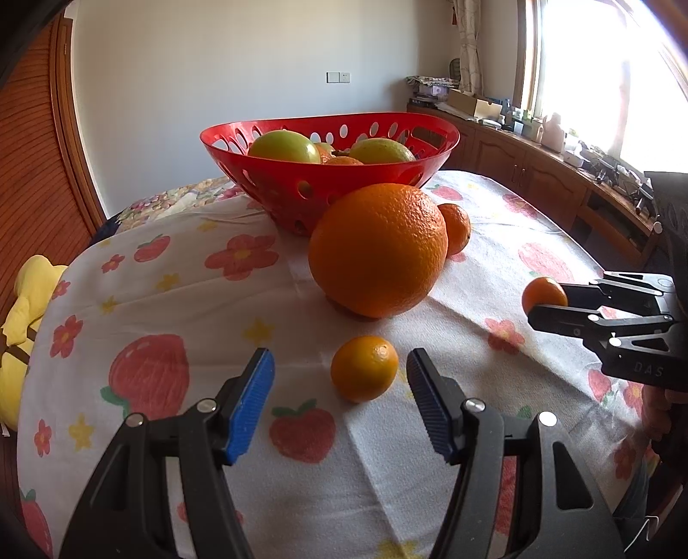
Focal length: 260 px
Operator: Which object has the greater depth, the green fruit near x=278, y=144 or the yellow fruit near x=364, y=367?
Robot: the green fruit
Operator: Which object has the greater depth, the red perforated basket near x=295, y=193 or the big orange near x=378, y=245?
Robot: the red perforated basket
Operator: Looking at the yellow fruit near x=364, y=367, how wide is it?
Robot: 3.5 centimeters
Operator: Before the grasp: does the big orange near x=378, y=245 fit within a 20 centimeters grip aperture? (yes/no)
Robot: yes
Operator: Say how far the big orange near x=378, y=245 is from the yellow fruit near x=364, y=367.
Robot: 5.9 centimeters
